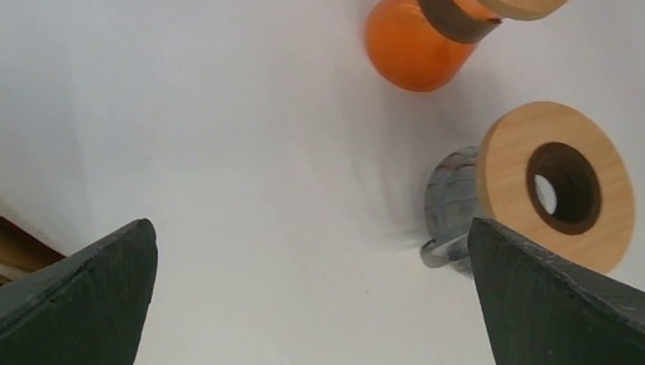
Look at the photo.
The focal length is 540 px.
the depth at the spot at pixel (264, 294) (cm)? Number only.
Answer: 37.1
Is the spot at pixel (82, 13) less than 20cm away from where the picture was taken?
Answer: Nope.
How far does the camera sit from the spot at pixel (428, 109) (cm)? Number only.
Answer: 45.5
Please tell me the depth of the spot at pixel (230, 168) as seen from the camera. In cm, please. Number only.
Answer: 38.4
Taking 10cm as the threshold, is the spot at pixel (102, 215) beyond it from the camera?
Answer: Yep.
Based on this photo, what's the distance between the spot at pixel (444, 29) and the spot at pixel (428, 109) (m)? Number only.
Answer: 0.092
